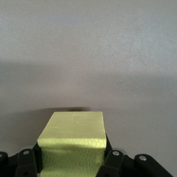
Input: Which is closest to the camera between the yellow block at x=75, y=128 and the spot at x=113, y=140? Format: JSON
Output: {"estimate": "yellow block at x=75, y=128"}
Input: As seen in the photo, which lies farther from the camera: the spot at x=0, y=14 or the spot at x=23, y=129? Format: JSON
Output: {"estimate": "spot at x=23, y=129"}
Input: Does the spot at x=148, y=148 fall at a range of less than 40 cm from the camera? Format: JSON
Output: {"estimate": true}
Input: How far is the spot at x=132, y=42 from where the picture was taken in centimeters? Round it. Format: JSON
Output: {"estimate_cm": 20}
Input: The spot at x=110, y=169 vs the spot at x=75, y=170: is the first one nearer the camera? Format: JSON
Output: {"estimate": true}
